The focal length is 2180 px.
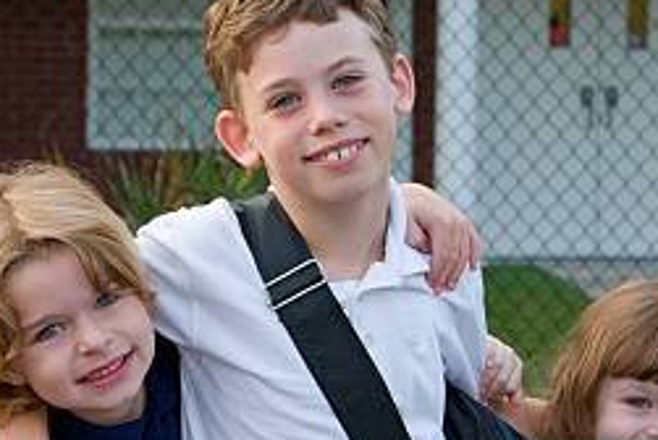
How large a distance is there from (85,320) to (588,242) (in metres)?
13.4

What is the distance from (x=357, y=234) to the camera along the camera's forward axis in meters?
2.53

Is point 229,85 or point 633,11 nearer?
point 229,85

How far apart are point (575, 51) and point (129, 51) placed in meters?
3.19

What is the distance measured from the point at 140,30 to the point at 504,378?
42.9ft

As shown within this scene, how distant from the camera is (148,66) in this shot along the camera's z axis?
51.1 ft

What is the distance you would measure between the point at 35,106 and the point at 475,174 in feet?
10.6

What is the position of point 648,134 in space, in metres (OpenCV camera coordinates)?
(2.31, -0.62, 15.84)

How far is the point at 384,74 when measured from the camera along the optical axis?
8.24 ft

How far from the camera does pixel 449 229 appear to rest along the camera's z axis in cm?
262

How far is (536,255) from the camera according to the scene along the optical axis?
1481 centimetres

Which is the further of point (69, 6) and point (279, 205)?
point (69, 6)

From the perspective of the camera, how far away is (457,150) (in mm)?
14161

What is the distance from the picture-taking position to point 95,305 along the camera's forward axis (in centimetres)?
237

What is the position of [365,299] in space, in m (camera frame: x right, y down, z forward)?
(0.04, 0.09, 2.48)

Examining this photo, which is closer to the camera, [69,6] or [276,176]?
[276,176]

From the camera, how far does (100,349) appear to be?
92.1 inches

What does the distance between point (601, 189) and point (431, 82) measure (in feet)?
5.08

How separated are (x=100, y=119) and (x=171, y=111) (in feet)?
1.72

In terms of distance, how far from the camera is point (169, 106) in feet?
51.1

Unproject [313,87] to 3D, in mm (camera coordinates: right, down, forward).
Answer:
(-18, -148, 2459)
